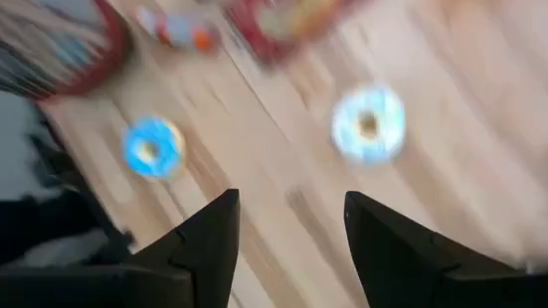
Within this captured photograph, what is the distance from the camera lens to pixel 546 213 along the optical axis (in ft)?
1.183

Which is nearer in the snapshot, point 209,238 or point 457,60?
point 209,238

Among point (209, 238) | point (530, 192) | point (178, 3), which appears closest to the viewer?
point (209, 238)

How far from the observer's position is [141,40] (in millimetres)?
437

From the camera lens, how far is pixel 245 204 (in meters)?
0.422

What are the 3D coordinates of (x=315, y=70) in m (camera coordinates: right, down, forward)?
(0.051, -0.103, 0.398)

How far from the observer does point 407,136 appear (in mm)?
383

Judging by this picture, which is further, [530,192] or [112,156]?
[112,156]

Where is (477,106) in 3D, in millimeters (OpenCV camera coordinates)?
(229, -53, 368)

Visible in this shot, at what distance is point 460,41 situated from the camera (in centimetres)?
36.8

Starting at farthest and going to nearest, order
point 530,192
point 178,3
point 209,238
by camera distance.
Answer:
point 178,3
point 530,192
point 209,238

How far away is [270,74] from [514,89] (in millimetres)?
275

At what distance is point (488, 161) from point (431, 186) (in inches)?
2.62

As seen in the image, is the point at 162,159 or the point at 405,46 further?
the point at 162,159

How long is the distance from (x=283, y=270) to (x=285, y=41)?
28.6cm

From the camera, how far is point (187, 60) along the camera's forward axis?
1.400 ft

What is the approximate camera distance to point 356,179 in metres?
0.395

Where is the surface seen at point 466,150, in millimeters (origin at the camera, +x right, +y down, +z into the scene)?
(218, -4, 372)

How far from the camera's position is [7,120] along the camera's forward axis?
1.524 ft

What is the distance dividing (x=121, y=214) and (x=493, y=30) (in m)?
0.520

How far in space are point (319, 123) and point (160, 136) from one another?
0.664ft

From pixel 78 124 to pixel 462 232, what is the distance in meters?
0.527

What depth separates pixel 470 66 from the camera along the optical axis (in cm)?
36.7
